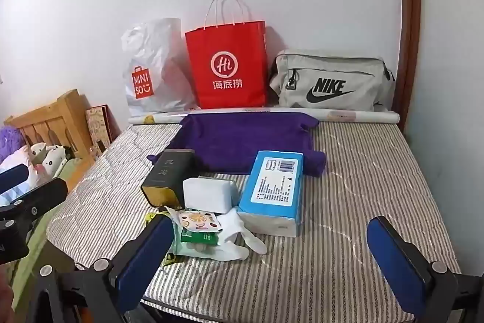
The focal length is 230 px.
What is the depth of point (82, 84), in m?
0.810
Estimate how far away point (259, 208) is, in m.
0.336
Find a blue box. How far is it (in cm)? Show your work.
Position in the image: (270, 197)
Endpoints: (243, 190), (300, 195)
Size in the image = √((300 − 243)² + (195 − 190)²) = 57 px
Actual size ≈ 9.3 cm
Distance from the camera = focal length × actual size / size in the image = 230 × 9.3 / 57 = 37.5 cm
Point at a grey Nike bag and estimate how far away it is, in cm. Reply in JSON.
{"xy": [310, 78], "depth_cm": 63.0}
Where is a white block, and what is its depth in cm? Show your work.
Position in the image: (205, 194)
Endpoints: (208, 211), (212, 178)
Size in the image = √((212 − 208)² + (211 − 178)²) = 33 px
Actual size ≈ 5.6 cm
Distance from the camera = focal length × actual size / size in the image = 230 × 5.6 / 33 = 39.0 cm
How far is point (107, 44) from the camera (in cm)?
70.6
